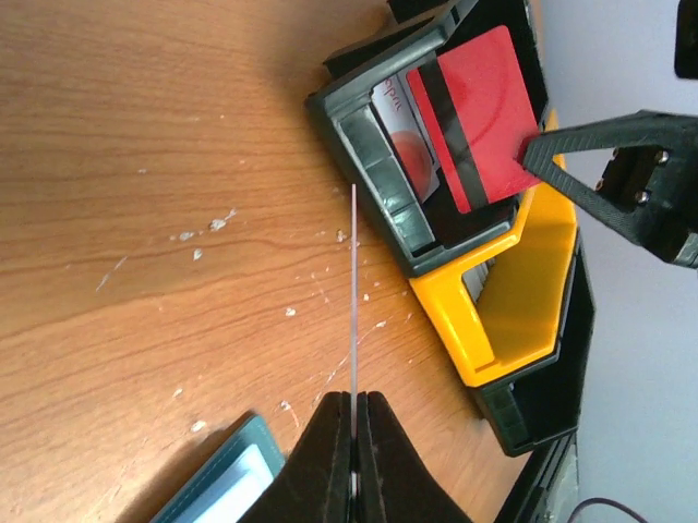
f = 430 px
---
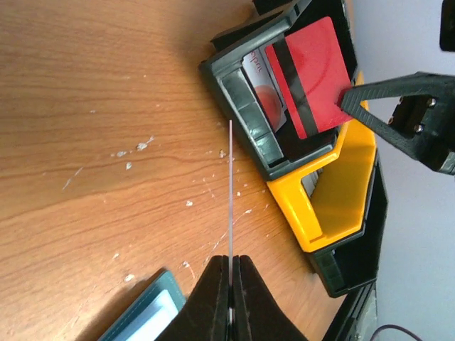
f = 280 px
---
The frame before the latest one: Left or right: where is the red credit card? Right.
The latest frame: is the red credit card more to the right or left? Right.
